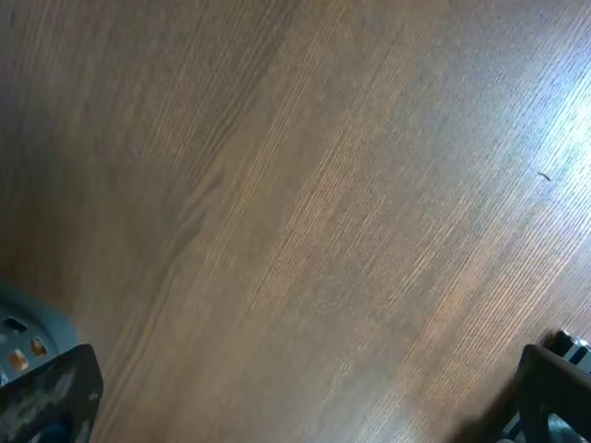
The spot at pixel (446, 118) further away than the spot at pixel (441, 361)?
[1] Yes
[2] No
2
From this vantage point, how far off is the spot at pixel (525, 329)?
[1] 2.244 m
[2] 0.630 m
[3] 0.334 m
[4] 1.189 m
3
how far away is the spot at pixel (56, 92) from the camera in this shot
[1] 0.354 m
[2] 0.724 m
1
